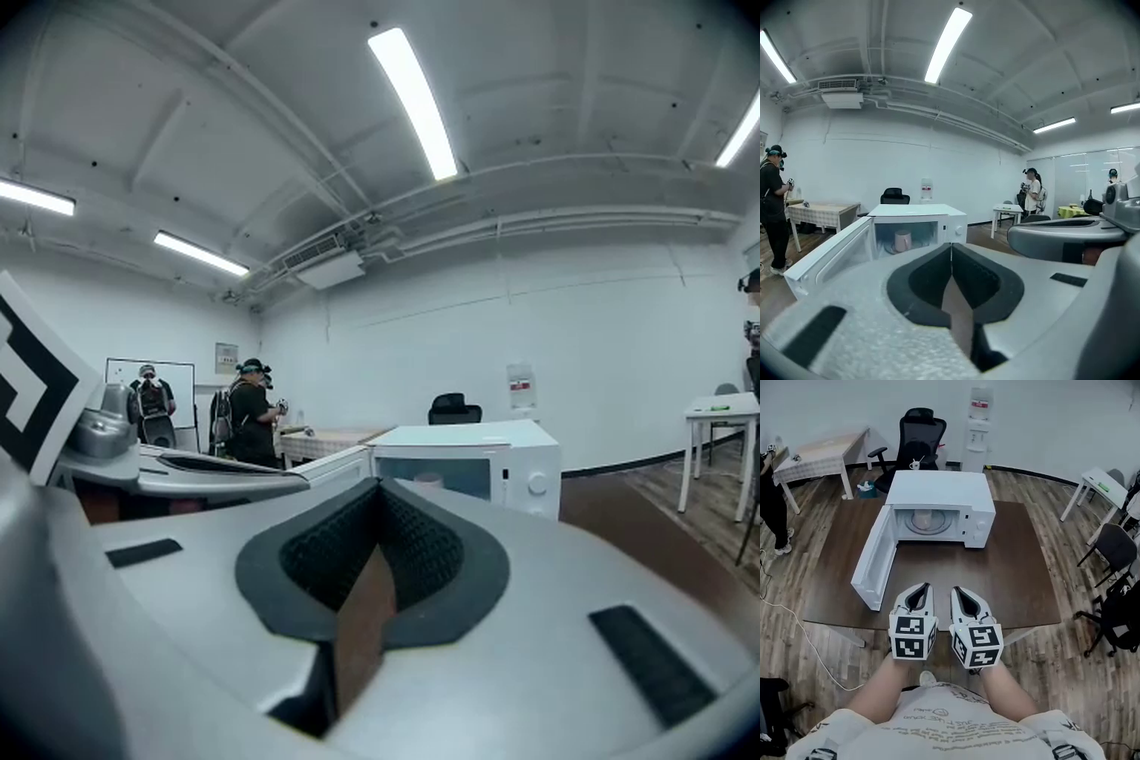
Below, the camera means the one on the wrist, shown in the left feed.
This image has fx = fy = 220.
The distance from the camera to the surface at (421, 305) is 2.8 metres.
The distance from the camera to the surface at (335, 464) is 0.5 metres.
Weighing the surface at (563, 220) against the surface at (287, 217) for camera distance, the nearer is the surface at (563, 220).
The surface at (428, 409) lies at roughly 2.7 metres from the camera.
The range from the camera to the surface at (485, 206) is 2.2 metres.
